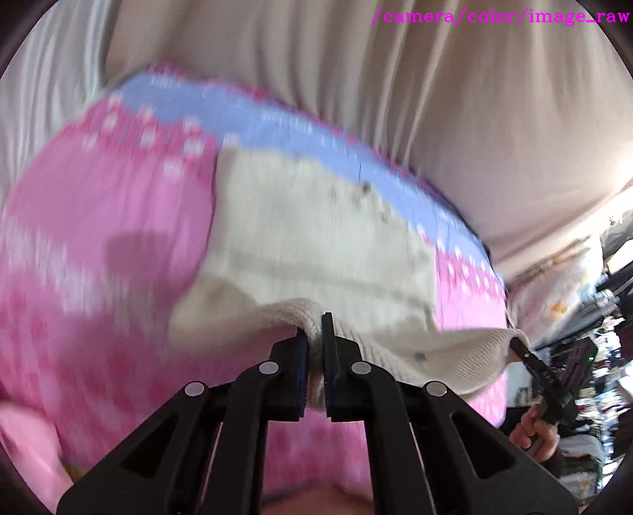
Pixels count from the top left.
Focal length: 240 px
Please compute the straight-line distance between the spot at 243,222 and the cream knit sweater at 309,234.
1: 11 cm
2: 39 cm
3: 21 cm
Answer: 1
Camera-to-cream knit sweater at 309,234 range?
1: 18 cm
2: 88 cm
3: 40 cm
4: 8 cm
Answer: 3
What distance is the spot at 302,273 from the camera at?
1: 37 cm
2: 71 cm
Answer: 1
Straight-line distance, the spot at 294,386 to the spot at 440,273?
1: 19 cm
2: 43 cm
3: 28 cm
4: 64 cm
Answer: 4
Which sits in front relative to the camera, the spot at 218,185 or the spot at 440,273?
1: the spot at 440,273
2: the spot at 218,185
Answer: 2
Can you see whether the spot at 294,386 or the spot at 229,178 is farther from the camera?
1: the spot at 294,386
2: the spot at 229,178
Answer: 2
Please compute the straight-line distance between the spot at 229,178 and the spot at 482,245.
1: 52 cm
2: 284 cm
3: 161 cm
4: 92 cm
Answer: 4
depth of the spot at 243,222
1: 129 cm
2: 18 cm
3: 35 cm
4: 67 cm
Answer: 3
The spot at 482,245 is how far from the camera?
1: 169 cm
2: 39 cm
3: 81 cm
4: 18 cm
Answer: 3
